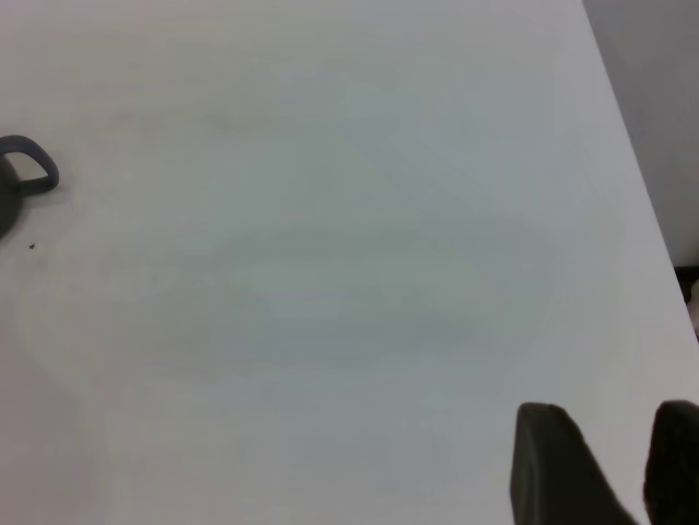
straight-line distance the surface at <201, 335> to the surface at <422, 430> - 182 mm
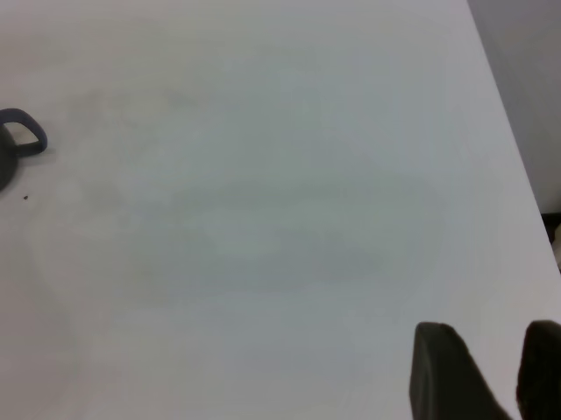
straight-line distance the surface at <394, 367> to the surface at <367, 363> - 24 mm
